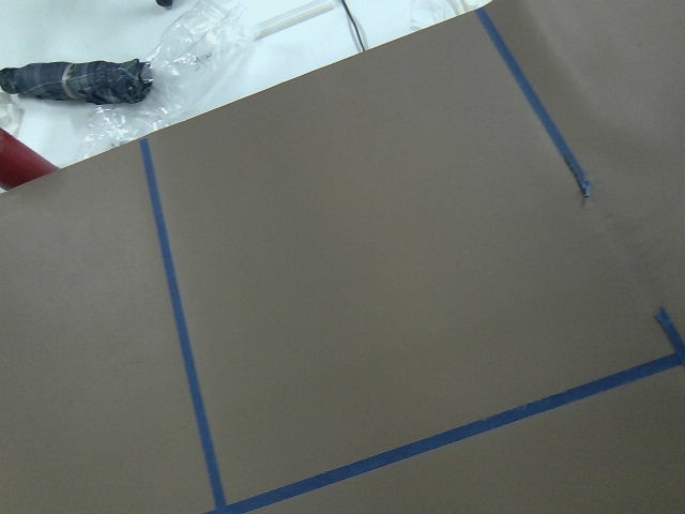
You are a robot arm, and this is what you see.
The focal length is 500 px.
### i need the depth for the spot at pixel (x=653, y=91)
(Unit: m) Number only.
0.474

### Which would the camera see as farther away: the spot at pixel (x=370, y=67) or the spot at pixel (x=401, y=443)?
spot at pixel (x=370, y=67)

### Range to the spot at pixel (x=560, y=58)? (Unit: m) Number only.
0.503

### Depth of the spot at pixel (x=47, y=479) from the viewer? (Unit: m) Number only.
0.457

